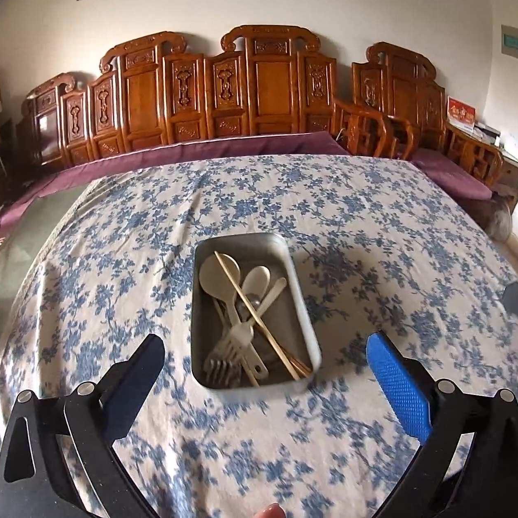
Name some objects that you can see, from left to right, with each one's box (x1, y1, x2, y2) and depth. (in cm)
carved wooden sofa: [17, 25, 336, 173], 101.1 cm
metal tray: [191, 233, 322, 402], 31.4 cm
white plastic spoon: [199, 254, 241, 326], 32.7 cm
white fork: [221, 277, 287, 363], 25.9 cm
carved wooden armchair: [352, 42, 503, 187], 106.3 cm
purple seat cushion: [411, 148, 492, 200], 91.5 cm

